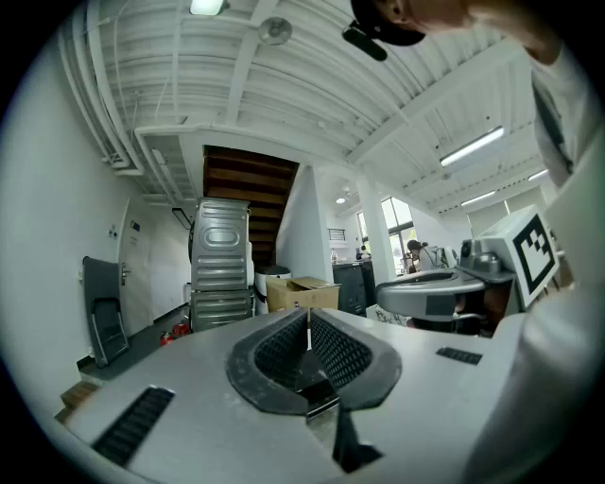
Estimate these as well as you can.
Now find how far the surface at (402, 158) is from the surface at (265, 144). -> 7.0 feet
What's the camera depth reading for the surface at (375, 231)? -> 6.0 feet
From this vantage point, how far off is the surface at (265, 144)? -> 4.4 feet
